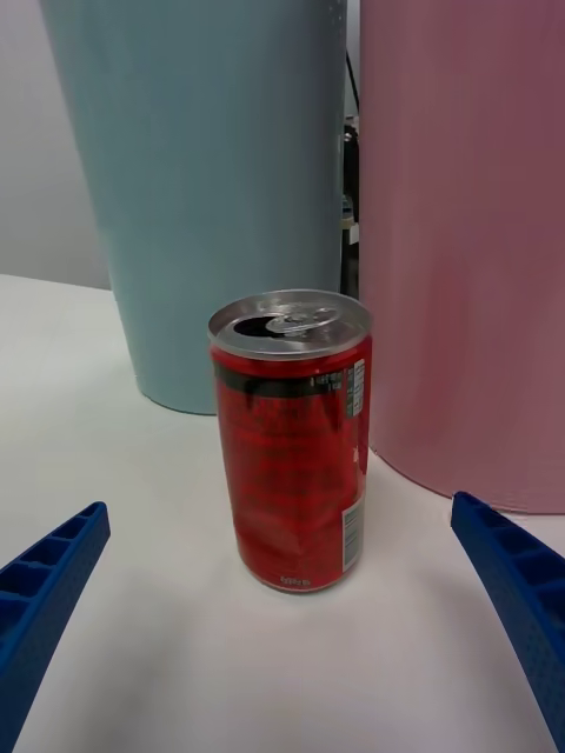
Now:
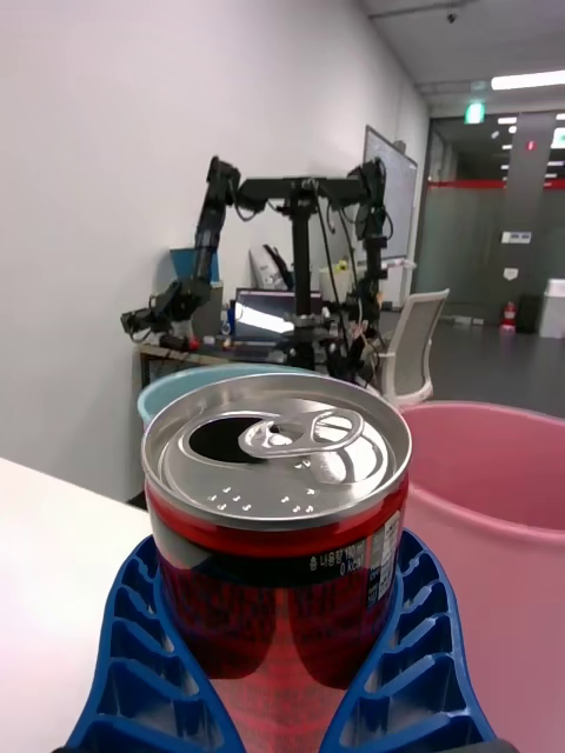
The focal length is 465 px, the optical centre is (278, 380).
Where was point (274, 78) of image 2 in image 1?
out of view
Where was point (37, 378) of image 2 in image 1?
[41, 246]
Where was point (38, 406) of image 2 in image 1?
[48, 277]
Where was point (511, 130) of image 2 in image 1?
out of view
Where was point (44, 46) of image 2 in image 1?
out of view
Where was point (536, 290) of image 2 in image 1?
out of view
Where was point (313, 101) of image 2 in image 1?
out of view
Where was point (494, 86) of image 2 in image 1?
out of view
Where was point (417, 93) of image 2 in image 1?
out of view
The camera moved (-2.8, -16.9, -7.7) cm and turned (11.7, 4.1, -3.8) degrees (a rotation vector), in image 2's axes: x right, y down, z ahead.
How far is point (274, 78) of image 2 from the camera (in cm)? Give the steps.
In image 1: out of view, so can't triangulate
Estimated depth ≈ 246.9 cm
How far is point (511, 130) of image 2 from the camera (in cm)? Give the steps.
In image 1: out of view, so can't triangulate
Estimated depth ≈ 583.6 cm
